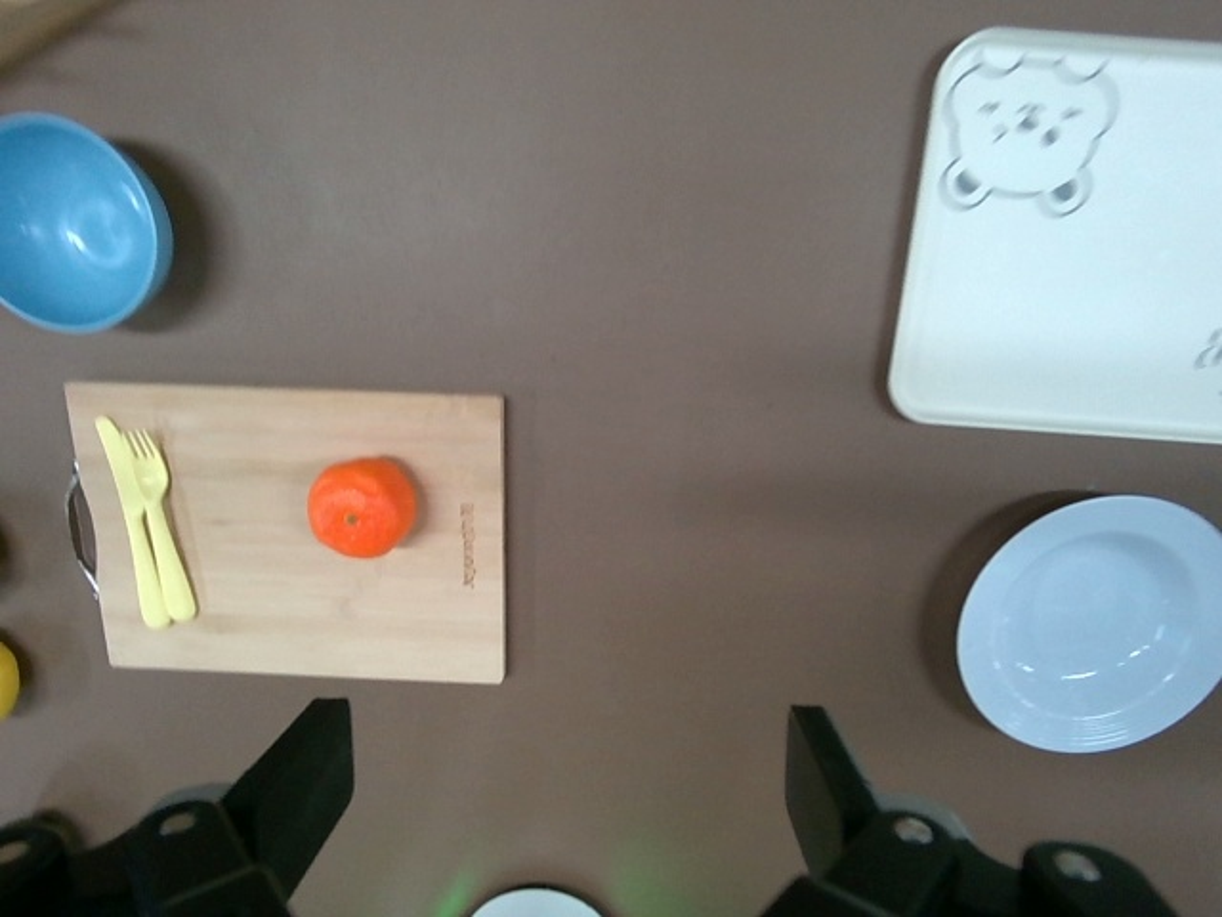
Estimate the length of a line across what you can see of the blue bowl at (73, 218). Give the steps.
Actual size ≈ 13.2 cm
Edge pixels: (86, 128), (86, 333)
Apparent size = 333 - 128 = 205 px
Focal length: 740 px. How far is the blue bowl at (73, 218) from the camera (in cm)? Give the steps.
Depth = focal length × actual size / apparent size = 740 × 13.2 / 205 = 47.6 cm
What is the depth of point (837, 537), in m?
0.589
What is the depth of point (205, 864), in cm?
9.4
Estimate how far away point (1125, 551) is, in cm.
57.7
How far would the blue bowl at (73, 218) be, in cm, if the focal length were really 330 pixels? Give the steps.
Depth = focal length × actual size / apparent size = 330 × 13.2 / 205 = 21.2 cm
